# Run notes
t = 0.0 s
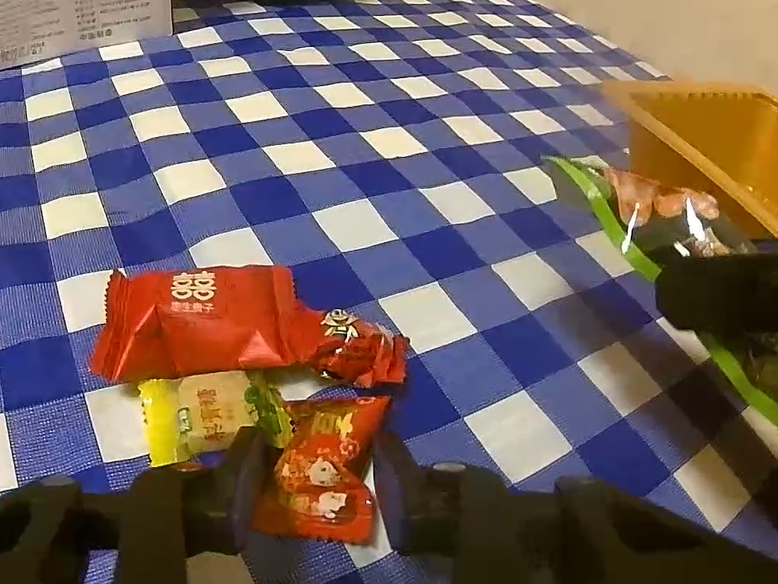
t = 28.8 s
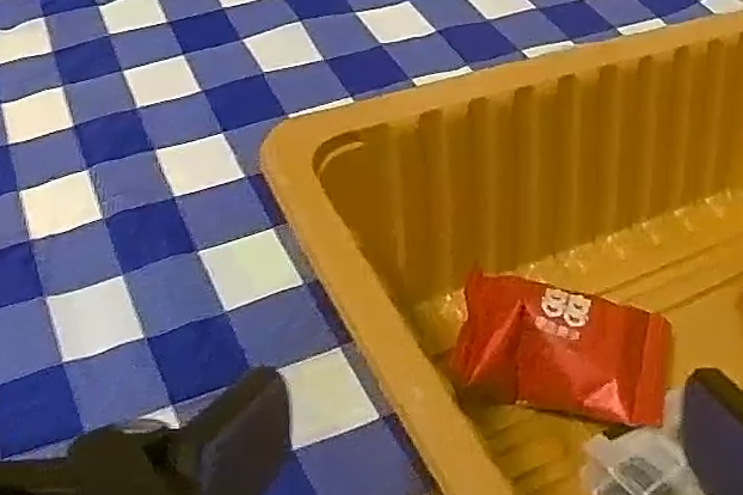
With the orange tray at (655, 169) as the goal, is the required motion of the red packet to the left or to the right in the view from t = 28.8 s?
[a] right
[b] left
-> a
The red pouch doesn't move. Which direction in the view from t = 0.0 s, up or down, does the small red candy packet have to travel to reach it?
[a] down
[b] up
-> b
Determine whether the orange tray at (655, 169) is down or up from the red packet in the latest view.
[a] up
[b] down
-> a
